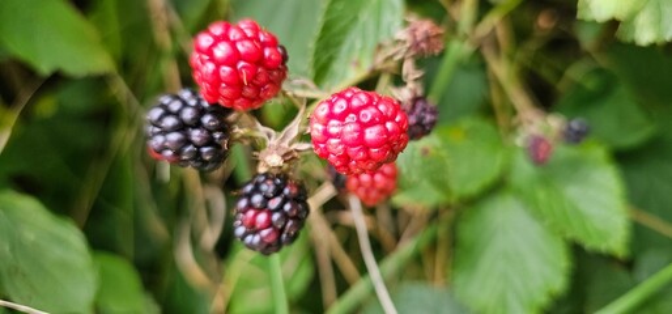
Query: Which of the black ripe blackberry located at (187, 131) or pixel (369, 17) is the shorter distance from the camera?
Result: the black ripe blackberry located at (187, 131)
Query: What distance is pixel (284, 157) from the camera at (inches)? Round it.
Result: roughly 9 inches
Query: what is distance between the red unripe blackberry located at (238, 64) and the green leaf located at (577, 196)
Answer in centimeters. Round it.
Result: roughly 11 centimeters
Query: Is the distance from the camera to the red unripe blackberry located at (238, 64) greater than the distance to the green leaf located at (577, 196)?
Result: no
